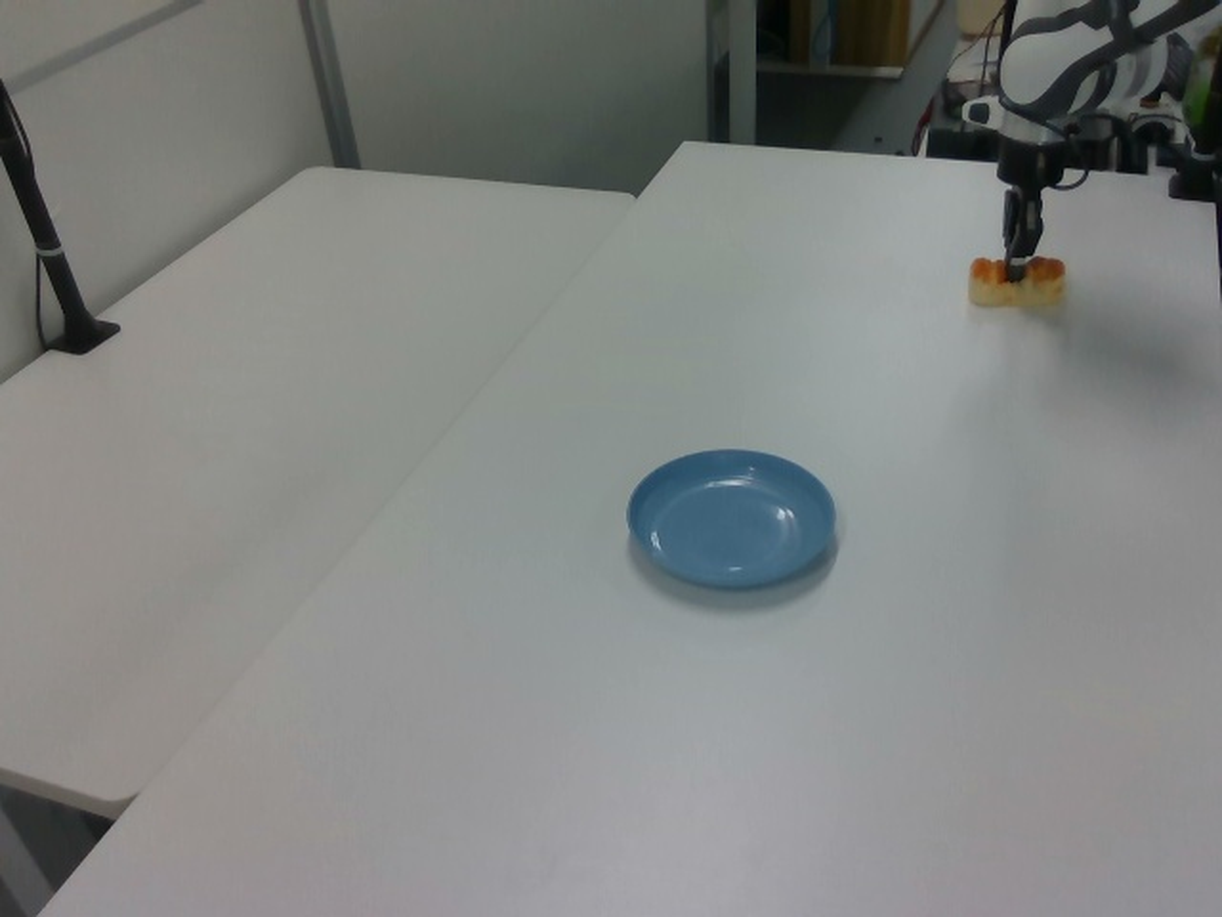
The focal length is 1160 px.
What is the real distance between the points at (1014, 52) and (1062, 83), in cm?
6.1
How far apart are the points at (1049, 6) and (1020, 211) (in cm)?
22.6
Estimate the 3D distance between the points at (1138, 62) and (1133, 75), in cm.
1.3
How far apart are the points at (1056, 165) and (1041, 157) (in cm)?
2.2
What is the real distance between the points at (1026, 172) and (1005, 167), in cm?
2.7
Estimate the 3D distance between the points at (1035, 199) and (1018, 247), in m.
0.06
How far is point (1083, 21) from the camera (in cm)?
111.2
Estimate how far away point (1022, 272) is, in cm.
141.3
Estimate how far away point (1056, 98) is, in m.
1.16
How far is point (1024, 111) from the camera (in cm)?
120.4
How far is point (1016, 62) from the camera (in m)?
1.17
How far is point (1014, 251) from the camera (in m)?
1.38
